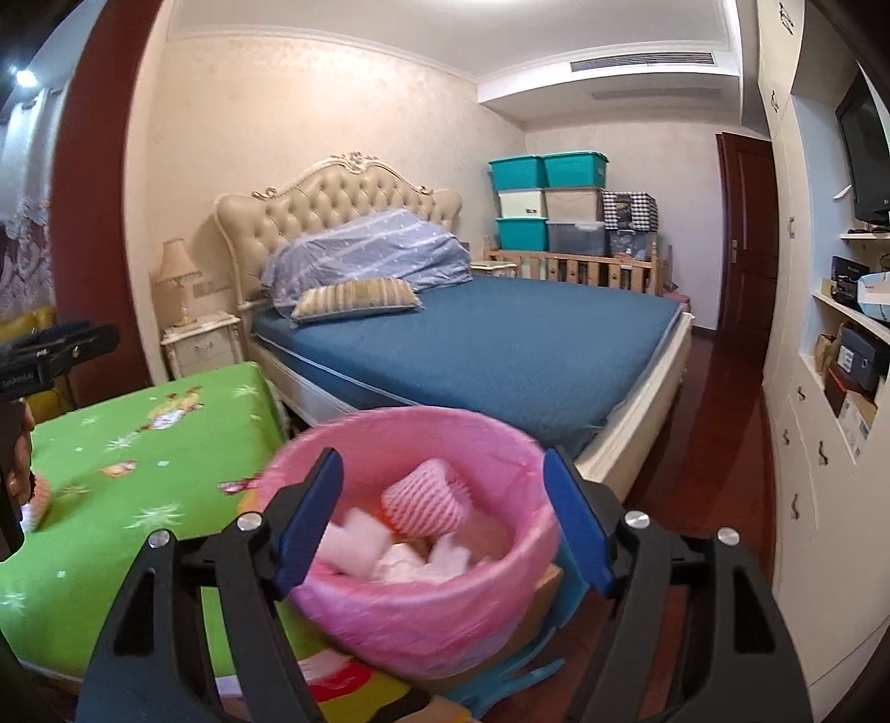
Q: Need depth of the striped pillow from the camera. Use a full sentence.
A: Seen from the camera, the striped pillow lies at a depth of 1.39 metres.
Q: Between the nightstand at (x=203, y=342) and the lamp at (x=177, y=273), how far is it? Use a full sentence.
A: The direct distance between the lamp and the nightstand works out to 0.45 metres.
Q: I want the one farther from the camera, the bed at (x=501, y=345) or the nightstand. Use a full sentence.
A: In terms of distance to the camera, between the bed and the nightstand the larger belongs to the nightstand.
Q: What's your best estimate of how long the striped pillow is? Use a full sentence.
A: Based on the photo, the length of the striped pillow is estimated at 0.53 metres.
